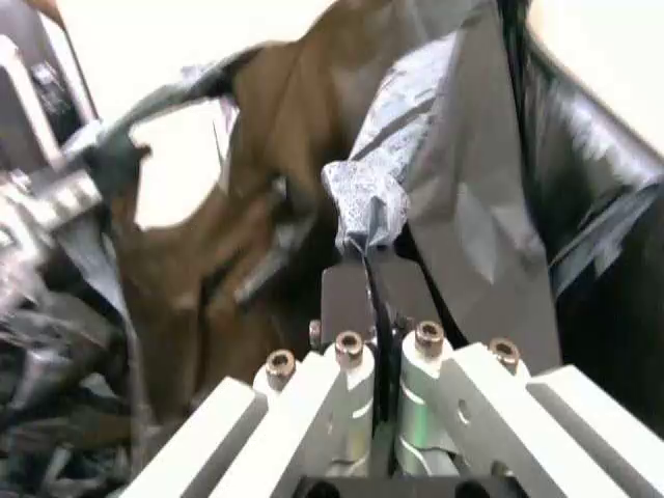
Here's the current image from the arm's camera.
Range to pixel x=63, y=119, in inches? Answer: 42 in.
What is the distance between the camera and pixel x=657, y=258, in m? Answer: Roughly 0.23 m.
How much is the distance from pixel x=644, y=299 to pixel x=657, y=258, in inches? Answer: They're about 1 in apart.
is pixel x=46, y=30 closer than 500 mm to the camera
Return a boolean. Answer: False
